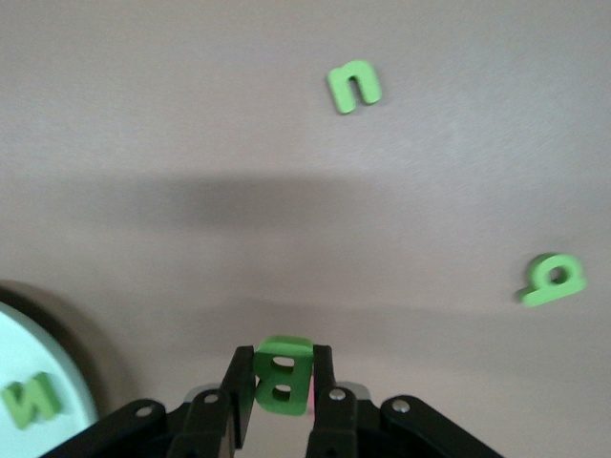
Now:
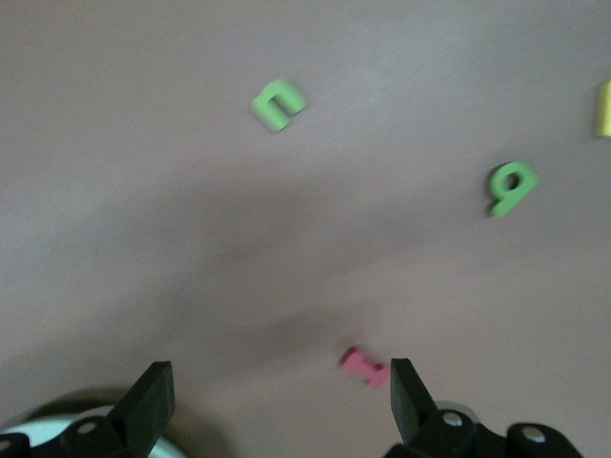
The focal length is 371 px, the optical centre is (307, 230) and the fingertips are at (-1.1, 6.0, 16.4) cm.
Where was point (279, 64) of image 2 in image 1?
[373, 47]
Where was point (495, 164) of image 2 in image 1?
[548, 250]
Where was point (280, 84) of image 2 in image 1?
[364, 66]
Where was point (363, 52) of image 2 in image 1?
[466, 72]
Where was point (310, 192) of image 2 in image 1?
[345, 190]
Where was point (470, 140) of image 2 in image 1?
[533, 213]
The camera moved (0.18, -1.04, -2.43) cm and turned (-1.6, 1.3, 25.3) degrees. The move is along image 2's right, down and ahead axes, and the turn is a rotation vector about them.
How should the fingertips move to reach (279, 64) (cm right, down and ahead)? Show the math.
Same point in image 1: (373, 47)
Lens distortion: small
Without the rotation = (373, 47) rotated by (1.6, -1.3, -25.3) degrees = (278, 25)
Shift in y = 25 − 64 = -39 px
Pixels from centre = 25 − 230 = -205 px
Depth = (focal length × move down − pixels from centre × move ahead) ÷ shift = (371 × (-1.04) − (-205) × (-2.43)) ÷ (-39) = (-385.84 − 498.15) ÷ (-39) = -883.99 ÷ (-39) = 22.7 cm
Right of the camera = (x − centre x) × depth ÷ focal length = (279 − 307) × 22.7 ÷ 371 = -1.7 cm
Down from the camera = (y − centre y) × depth ÷ focal length = (64 − 230) × 22.7 ÷ 371 = -10.2 cm
Offset = (right, down, depth) − fingertips = (-1.7, -10.2, 22.7) − (-1.1, 6.0, 16.4) = (-0.6, -16.2, 6.3) cm
Between the fingers? no
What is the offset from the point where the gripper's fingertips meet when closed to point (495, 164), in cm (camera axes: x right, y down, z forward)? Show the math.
Same point in image 1: (548, 250)
Lens distortion: small
Without the rotation = (548, 250) rotated by (1.6, -1.3, -25.3) degrees = (521, 138)
Shift in x = 521 − 495 = 26 px
Pixels from centre = 521 − 307 = 214 px
Depth = (focal length × move right − pixels from centre × move ahead) ÷ shift = (371 × 0.18 − 214 × (-2.43)) ÷ 26 = (66.78 − (-520.02)) ÷ 26 = 586.8 ÷ 26 = 22.6 cm
Right of the camera ≈ 11.6 cm
Down from the camera ≈ -4.1 cm
Offset = (right, down, depth) − fingertips = (11.6, -4.1, 22.6) − (-1.1, 6.0, 16.4) = (12.7, -10.1, 6.2) cm
Between the fingers? no
